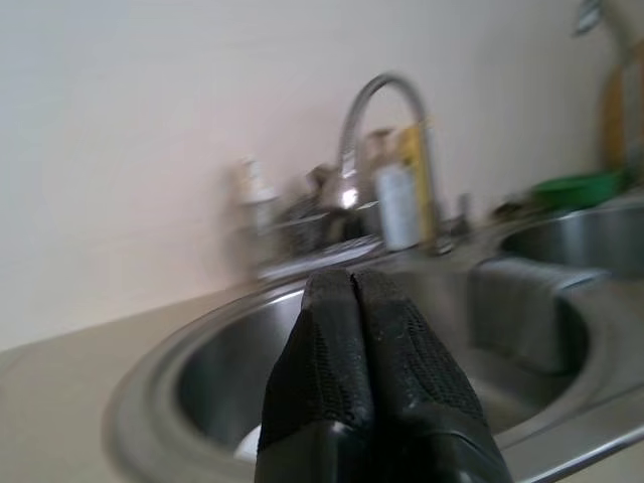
Question: So how far away from us is pixel <439, 219> in this picture?
Answer: 57.0 cm

Question: Estimate how far from the lens pixel <348, 173> is.
Answer: 39.6 cm

Question: camera to pixel <420, 272> longer than camera to pixel <344, 195>?
Answer: Yes

Question: how far away is pixel <437, 231> from the camera in this shot
Answer: 57.3 cm

